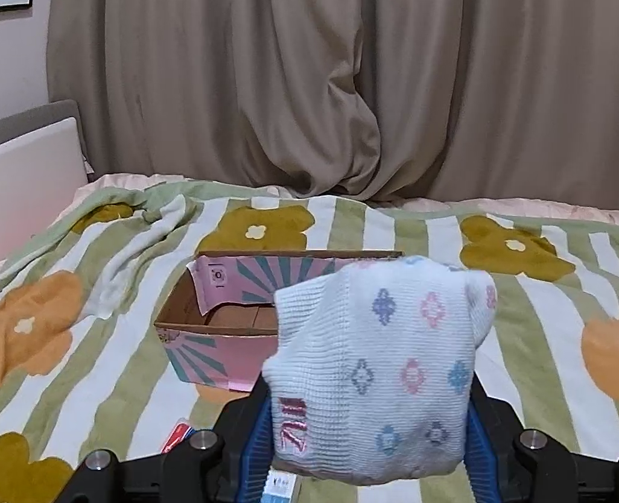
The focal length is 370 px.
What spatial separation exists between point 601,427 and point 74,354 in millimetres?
735

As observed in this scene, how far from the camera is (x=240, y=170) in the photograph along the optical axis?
1.062m

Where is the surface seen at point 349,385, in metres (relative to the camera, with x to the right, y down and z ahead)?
(0.009, 0.032, 0.084)

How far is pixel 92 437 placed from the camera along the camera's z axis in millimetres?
349

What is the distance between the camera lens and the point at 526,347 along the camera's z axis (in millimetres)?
408

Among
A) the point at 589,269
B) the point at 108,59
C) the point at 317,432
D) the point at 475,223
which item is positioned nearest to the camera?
the point at 317,432

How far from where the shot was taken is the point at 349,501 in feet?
0.956

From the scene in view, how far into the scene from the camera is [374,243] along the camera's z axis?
2.392 ft

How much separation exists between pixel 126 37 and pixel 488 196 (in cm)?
119.7

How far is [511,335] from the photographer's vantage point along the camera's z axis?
434 mm

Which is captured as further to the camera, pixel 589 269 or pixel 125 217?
pixel 125 217

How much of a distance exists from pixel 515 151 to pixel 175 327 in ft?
2.901

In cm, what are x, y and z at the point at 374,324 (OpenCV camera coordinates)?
(1.6, 1.8, 8.7)

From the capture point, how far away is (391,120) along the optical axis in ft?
2.764

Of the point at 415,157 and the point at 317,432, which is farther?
the point at 415,157

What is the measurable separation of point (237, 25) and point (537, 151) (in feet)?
2.779

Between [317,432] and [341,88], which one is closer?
[317,432]

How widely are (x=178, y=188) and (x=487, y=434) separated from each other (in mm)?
947

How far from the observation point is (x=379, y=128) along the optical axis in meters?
0.864

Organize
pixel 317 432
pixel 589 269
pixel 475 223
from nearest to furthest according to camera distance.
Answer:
pixel 317 432, pixel 589 269, pixel 475 223

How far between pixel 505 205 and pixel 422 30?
0.481 m

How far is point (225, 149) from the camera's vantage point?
1030 mm

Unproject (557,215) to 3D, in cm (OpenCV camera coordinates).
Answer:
(60.9, -9.8, 76.1)
